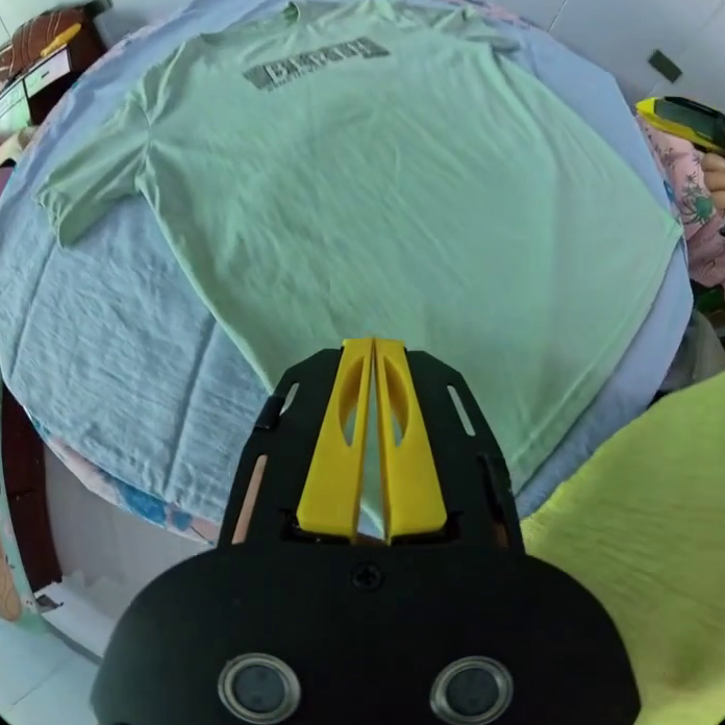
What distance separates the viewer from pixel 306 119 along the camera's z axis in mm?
315

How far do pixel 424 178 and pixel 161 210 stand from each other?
12.72 inches

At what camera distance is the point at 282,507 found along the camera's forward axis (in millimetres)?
64

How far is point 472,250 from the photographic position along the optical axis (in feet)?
0.98

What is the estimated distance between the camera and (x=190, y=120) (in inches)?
12.07

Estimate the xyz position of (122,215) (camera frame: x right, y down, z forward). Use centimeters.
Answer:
(-32.7, -19.3, 28.7)

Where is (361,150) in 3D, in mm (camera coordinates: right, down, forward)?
(-2, -264, 311)

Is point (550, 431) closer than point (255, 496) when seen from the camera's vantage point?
No

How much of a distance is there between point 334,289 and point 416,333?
0.09m

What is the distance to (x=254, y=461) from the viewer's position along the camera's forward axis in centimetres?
7.4

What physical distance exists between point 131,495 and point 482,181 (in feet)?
1.84

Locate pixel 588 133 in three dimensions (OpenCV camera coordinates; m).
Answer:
(0.428, -0.429, 0.347)

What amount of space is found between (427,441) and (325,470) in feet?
0.10

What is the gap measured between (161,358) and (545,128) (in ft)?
2.15

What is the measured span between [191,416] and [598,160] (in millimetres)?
724

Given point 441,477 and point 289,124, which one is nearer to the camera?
point 441,477

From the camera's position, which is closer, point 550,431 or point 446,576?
point 446,576

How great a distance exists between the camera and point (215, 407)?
0.27 metres

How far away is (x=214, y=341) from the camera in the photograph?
27.5 cm

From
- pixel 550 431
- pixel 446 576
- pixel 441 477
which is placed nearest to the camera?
pixel 446 576

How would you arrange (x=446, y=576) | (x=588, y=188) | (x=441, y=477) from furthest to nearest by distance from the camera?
(x=588, y=188) → (x=441, y=477) → (x=446, y=576)

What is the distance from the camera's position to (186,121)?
12.05 inches

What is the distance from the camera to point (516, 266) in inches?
11.84
